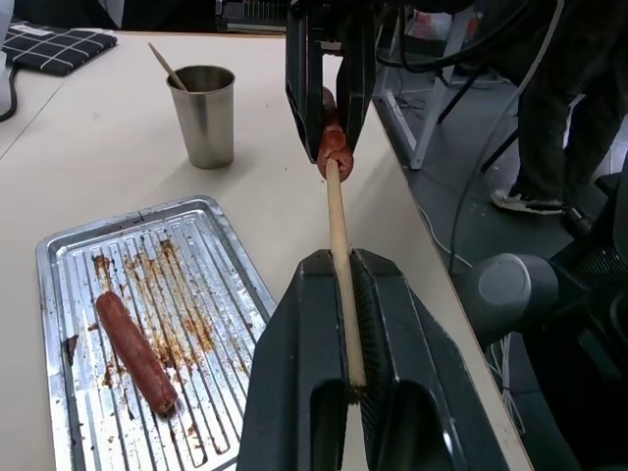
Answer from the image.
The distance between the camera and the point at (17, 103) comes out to 0.490 meters.
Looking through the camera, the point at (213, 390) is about 0.236 meters away.
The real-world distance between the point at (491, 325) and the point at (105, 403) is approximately 0.413 meters.
